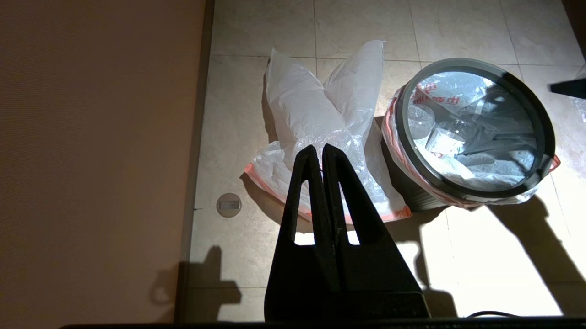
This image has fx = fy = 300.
Is the small round floor plate at x=229, y=204 narrower than a width of 0.043 m? -> no
Seen from the wrist camera, is moving the small round floor plate at x=229, y=204 toward the trash bag at x=322, y=113 a move to the right or to the left? -> right
Take the small round floor plate at x=229, y=204 as the reference point: in the frame, is the trash bag at x=322, y=113 up or down from it? -> up
